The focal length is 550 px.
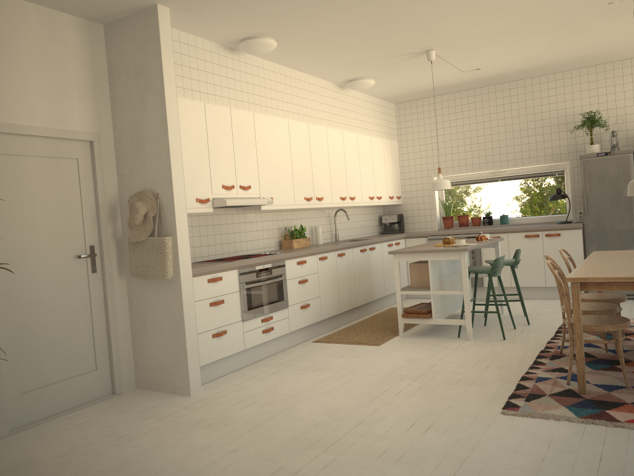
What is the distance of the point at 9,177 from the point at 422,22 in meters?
3.55

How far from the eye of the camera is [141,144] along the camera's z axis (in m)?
4.19

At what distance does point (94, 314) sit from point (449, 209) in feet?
17.7

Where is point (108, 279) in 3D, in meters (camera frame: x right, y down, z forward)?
(-1.61, 0.35, 4.23)

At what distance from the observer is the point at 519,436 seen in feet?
9.59

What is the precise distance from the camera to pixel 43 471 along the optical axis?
2948 mm

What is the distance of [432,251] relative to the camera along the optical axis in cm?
520

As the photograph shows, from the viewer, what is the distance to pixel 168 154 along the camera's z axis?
4.05 m

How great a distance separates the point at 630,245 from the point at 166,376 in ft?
17.6

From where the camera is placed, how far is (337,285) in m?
6.14

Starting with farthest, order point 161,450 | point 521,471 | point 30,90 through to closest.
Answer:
point 30,90 > point 161,450 > point 521,471

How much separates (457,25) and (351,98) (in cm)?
231

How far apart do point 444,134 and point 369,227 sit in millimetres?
1744

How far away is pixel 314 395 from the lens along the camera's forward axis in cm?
386

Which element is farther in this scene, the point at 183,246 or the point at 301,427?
the point at 183,246

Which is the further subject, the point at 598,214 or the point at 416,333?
the point at 598,214

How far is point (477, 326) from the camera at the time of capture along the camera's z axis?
5702mm

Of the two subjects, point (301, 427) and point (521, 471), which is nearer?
point (521, 471)

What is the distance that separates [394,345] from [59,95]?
3.51 metres

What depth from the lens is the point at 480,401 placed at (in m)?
3.49

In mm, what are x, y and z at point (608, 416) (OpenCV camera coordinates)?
(1628, 1021, 3069)

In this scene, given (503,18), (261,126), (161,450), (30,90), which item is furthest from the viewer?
(261,126)

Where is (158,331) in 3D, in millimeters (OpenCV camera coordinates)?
(-1217, 753, 4225)
